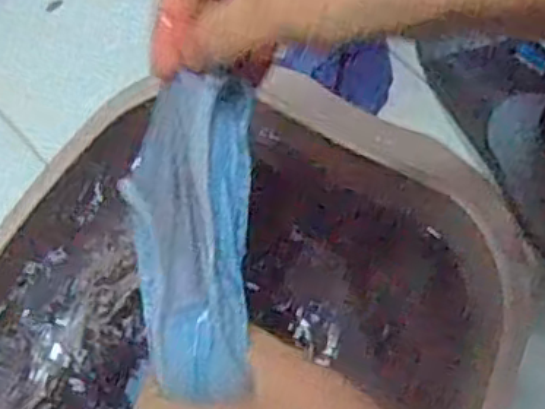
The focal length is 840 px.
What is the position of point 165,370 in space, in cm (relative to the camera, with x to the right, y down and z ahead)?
(-4.6, 7.1, 35.7)

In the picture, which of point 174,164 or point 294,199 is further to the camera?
point 294,199

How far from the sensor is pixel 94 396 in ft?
1.683

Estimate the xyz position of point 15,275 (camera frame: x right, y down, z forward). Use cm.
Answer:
(-16.5, 4.5, 52.8)

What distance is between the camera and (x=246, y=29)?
1.016ft

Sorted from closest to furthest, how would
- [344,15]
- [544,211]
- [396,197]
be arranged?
[344,15] → [396,197] → [544,211]

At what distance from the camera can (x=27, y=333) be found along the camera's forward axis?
0.520 m

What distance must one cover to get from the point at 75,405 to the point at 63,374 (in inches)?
0.81

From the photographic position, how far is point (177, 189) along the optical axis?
365 mm

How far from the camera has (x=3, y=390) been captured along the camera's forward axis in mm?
507

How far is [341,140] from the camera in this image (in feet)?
1.779

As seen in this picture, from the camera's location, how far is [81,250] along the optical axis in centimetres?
53.4

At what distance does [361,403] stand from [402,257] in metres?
0.217

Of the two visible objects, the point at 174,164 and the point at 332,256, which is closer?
the point at 174,164

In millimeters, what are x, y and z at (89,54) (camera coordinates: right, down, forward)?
(-167, -137, 763)

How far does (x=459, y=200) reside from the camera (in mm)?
531

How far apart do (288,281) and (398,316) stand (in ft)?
0.235

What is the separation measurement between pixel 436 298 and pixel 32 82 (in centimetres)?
41.7

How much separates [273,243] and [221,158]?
19.2 centimetres

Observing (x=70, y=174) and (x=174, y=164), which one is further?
(x=70, y=174)

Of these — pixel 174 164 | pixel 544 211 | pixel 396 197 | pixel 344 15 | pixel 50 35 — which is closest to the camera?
pixel 344 15

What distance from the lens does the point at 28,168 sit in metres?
0.718
